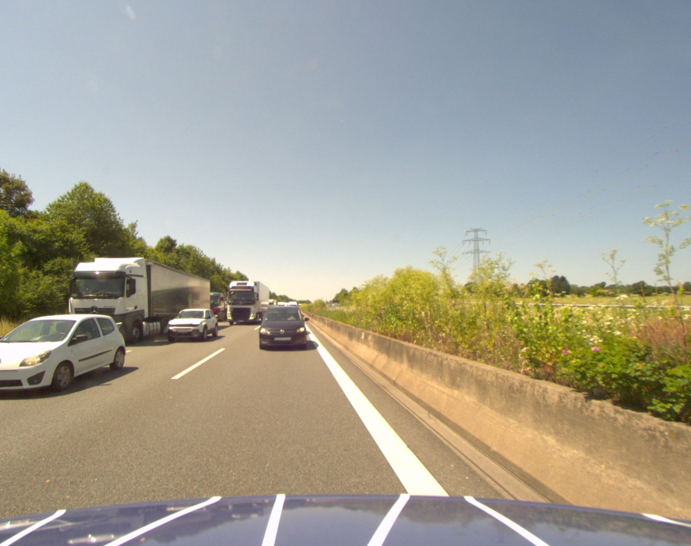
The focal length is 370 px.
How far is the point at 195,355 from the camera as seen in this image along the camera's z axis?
12134mm

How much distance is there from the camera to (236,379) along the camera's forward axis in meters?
8.08

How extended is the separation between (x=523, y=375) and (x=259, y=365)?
25.1 ft

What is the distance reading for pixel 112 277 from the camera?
46.0 feet

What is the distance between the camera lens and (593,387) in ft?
9.44

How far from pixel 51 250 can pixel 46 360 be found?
1159 inches

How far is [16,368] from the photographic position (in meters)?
5.43

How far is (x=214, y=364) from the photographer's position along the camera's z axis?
33.3ft

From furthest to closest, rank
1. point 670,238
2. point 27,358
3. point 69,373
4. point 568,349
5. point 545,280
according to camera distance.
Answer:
point 69,373 > point 27,358 > point 545,280 > point 568,349 > point 670,238

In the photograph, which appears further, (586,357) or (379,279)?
(379,279)

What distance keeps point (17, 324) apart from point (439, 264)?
25.7 m

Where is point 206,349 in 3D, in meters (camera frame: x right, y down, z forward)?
(-5.67, 3.07, 13.82)

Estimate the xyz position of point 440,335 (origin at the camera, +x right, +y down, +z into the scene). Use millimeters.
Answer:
(1602, 1130, 6818)

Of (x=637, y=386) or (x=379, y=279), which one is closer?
(x=637, y=386)

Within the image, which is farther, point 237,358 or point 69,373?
point 237,358

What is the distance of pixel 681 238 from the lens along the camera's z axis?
2602mm

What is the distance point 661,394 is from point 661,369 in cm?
17

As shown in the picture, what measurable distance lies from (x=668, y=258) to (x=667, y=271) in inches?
3.0

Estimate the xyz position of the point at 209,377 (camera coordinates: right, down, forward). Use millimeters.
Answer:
(-3316, 2527, 8236)

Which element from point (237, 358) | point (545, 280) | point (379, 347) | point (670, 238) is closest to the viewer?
point (670, 238)

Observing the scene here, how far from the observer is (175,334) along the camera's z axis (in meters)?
15.5

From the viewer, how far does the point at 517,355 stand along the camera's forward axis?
384cm

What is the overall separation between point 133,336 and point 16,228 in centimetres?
1969
